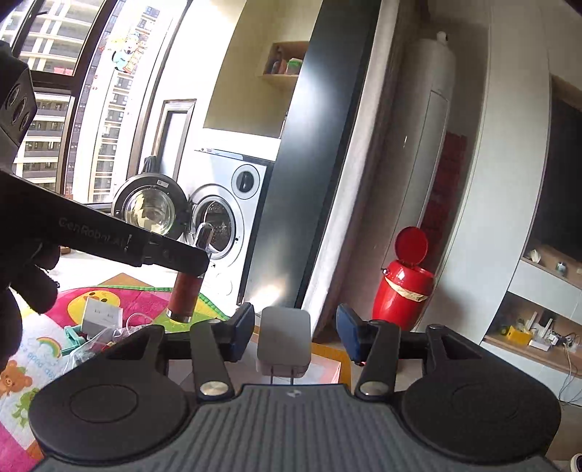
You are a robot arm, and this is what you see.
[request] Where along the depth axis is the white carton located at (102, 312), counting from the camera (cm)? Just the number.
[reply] 33.9
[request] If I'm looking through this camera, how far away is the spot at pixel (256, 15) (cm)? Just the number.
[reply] 146.1
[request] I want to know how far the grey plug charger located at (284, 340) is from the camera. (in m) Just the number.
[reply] 0.119
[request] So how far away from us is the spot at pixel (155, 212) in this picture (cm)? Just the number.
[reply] 161.2
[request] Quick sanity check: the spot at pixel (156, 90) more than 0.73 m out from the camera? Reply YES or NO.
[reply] YES.
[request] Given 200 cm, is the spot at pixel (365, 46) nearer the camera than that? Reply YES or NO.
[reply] YES.
